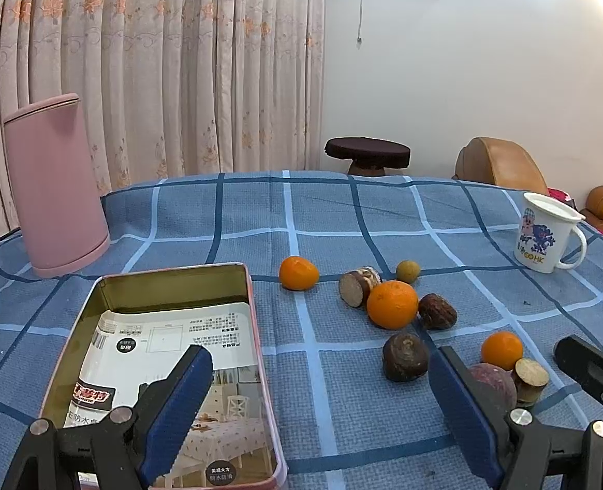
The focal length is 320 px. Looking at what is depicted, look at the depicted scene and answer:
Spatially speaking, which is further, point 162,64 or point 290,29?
point 290,29

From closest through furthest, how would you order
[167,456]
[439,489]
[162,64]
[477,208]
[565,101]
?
[167,456], [439,489], [477,208], [162,64], [565,101]

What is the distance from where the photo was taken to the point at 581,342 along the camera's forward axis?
9.6 centimetres

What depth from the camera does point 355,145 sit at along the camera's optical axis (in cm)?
216.8

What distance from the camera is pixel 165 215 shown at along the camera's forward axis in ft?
1.487

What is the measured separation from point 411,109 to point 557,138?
1264mm

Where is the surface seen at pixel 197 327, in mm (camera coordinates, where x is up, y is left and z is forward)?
(-73, 94, 271)

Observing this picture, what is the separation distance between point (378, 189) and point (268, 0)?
179.4 cm

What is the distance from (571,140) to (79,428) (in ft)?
9.716

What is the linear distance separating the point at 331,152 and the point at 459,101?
45.41 inches

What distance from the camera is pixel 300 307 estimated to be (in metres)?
0.303

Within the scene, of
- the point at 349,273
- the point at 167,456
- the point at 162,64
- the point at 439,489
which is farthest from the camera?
the point at 162,64

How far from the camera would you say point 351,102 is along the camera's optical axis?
248.5 cm

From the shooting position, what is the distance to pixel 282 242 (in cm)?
41.1

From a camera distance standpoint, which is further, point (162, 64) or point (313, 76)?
point (313, 76)

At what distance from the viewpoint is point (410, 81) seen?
7.321ft

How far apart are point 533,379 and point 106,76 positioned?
1.339 metres

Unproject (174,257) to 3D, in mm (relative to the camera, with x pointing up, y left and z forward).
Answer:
(-14, 164, 387)

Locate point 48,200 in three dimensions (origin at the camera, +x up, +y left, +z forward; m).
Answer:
(0.061, 0.319, 0.306)

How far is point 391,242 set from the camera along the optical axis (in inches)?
16.91

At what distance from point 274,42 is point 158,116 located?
3.594 feet

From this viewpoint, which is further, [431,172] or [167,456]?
[431,172]

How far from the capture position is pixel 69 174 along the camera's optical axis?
32.0cm
